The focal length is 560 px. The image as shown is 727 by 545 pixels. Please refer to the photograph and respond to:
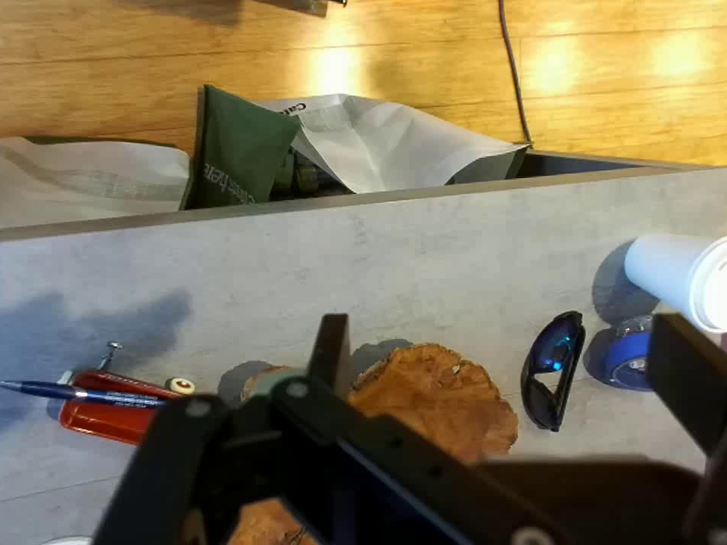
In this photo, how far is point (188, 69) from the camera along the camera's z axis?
1185 millimetres

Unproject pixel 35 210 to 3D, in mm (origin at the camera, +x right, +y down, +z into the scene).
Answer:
(-455, -86, 801)

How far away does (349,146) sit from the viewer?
1.02 meters

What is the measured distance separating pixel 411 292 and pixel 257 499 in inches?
16.56

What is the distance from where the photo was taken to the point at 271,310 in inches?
19.81

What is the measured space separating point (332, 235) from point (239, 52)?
33.78 inches

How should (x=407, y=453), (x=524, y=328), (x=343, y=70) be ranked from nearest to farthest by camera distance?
(x=407, y=453) < (x=524, y=328) < (x=343, y=70)

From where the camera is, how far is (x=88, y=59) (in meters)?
1.14

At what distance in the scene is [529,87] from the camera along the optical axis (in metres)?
1.44

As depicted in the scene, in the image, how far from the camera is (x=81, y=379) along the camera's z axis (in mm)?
438

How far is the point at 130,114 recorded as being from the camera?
1.18 metres

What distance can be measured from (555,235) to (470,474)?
0.51 meters

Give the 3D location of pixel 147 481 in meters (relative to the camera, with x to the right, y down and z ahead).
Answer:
(-0.035, 0.034, 0.091)

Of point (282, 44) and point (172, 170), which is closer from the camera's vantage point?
point (172, 170)

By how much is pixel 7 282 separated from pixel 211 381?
17.6 cm

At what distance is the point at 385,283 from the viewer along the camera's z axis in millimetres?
522

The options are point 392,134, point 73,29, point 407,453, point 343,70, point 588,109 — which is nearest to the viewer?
point 407,453

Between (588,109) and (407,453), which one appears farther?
(588,109)

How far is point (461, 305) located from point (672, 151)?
138.5cm

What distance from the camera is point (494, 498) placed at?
75 millimetres

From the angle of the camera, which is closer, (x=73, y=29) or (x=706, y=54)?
(x=73, y=29)

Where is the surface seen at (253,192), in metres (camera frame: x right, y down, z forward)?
(-0.175, -0.128, 0.900)

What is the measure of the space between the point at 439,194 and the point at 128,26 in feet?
3.03
